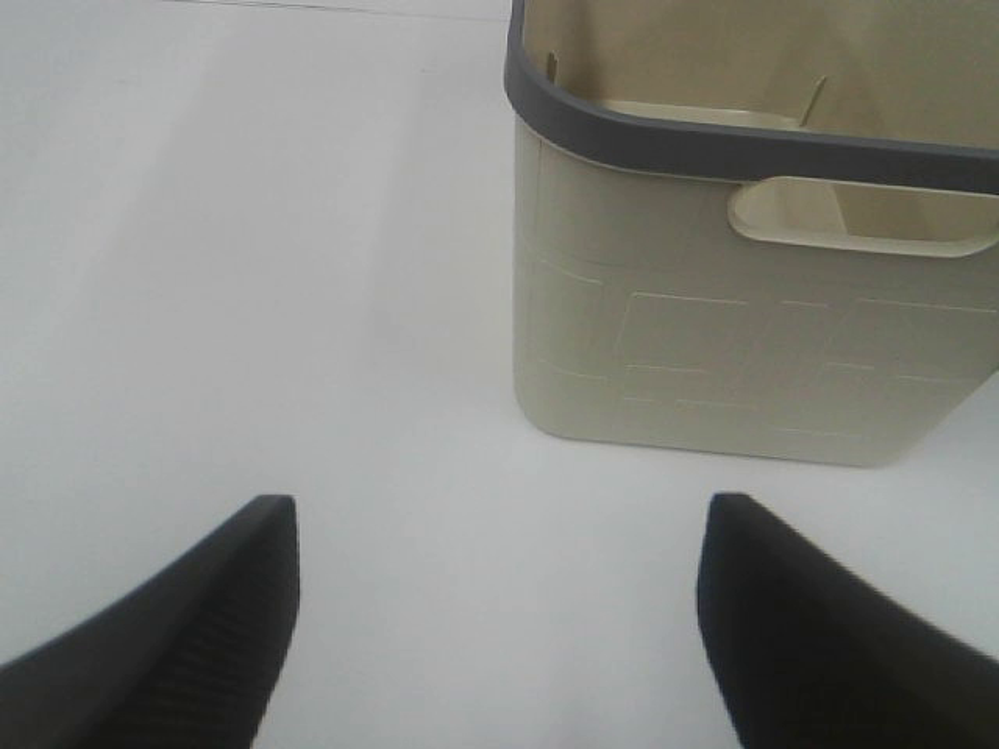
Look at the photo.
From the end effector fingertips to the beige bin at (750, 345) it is two hundred thirty-three millimetres.
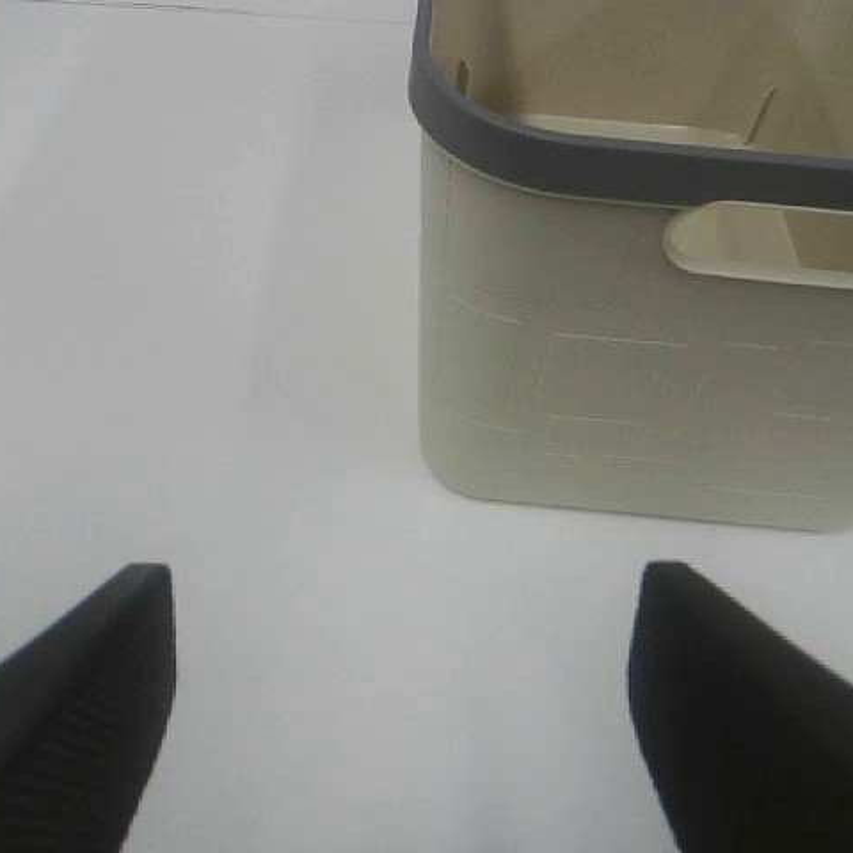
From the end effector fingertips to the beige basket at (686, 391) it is two hundred thirty-three millimetres.
